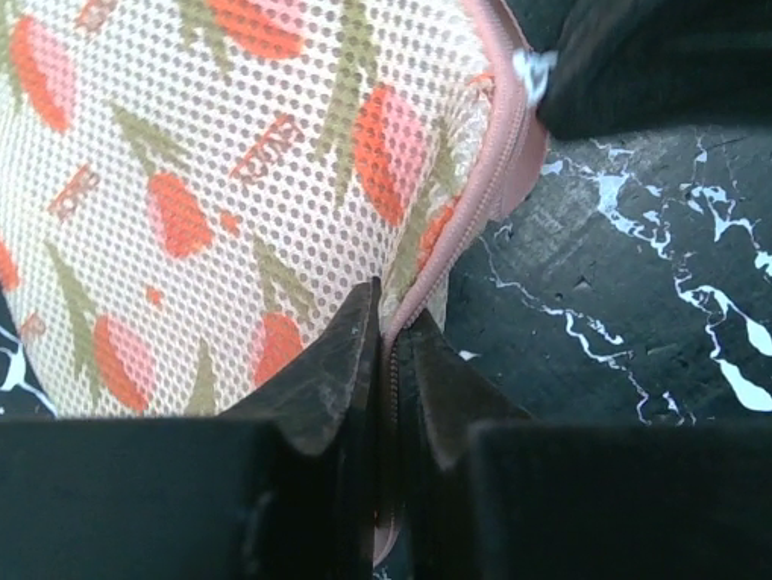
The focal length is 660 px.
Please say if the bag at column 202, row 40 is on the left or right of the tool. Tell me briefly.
The bag at column 202, row 40? left.
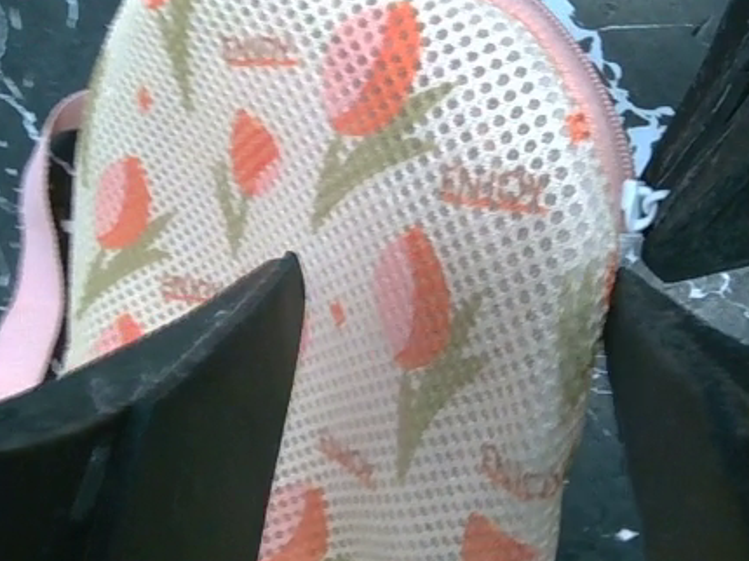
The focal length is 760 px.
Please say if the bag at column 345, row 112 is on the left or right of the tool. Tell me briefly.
The bag? left.
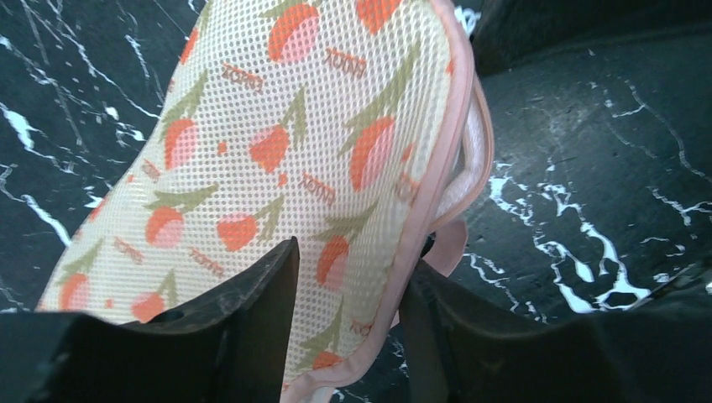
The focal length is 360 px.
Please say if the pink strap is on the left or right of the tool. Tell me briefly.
The pink strap? right.
